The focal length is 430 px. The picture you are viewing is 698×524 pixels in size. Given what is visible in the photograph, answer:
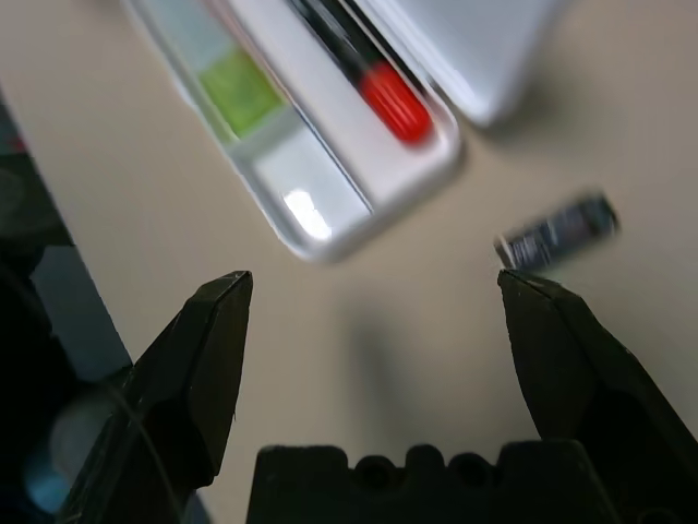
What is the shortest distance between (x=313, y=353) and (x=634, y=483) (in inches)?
4.69

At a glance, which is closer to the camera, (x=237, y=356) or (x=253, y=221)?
(x=237, y=356)

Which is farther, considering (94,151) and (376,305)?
(94,151)

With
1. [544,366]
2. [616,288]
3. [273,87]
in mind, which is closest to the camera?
[544,366]

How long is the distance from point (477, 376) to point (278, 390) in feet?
0.257

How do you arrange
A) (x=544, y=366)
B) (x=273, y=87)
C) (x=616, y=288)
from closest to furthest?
(x=544, y=366) → (x=616, y=288) → (x=273, y=87)

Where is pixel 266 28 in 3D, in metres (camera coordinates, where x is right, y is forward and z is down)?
(-0.035, 0.201, -0.109)

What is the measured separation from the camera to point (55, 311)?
0.397 metres

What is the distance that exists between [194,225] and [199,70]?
0.234ft

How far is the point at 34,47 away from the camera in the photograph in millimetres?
226

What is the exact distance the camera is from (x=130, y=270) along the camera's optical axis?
195 millimetres

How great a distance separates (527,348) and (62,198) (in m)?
0.215

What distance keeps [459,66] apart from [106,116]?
0.555ft

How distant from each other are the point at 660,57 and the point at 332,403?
0.192 m

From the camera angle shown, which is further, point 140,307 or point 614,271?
point 140,307

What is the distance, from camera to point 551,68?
7.15 inches

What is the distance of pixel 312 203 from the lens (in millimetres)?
184

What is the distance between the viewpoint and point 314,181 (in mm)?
185

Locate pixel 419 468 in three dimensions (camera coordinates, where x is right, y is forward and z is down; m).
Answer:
(0.011, 0.060, 0.029)

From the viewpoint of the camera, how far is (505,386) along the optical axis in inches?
6.31

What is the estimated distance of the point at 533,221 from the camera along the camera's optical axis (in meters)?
0.171

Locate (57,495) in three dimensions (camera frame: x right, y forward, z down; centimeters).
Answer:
(-19.6, 29.4, 16.1)

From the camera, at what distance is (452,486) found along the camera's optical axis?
0.186ft
